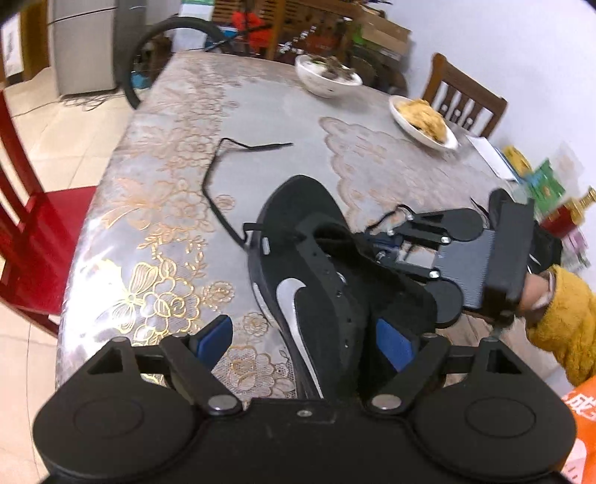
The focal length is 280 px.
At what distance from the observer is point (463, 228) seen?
0.26 m

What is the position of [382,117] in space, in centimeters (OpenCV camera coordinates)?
(18.2, -32.3, 57.9)

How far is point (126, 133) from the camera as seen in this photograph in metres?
0.32

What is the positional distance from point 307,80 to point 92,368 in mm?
580

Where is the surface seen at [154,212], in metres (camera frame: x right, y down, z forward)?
(-0.169, -0.048, 0.277)

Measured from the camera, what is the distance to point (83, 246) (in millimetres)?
226

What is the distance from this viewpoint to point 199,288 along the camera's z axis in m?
0.26

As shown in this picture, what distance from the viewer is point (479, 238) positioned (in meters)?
0.24

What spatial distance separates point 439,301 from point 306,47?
5.130 feet

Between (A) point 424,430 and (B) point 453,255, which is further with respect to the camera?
(B) point 453,255

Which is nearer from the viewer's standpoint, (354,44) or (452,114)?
(452,114)

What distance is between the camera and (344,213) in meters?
0.37

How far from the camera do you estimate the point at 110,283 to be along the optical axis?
0.22 metres

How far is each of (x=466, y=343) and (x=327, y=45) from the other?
155.6 cm

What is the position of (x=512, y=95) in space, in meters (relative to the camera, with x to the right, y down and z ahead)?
(0.947, -0.729, 0.843)

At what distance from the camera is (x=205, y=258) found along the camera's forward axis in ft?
0.90

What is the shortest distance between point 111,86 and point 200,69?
5.076 ft

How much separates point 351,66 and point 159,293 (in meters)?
1.67

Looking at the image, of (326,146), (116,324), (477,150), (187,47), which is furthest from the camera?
(187,47)

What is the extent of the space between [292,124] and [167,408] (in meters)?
0.47

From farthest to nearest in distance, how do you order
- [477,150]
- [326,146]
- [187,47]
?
[187,47], [477,150], [326,146]

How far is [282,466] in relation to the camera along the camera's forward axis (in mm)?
41

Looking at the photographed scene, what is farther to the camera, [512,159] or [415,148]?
[512,159]
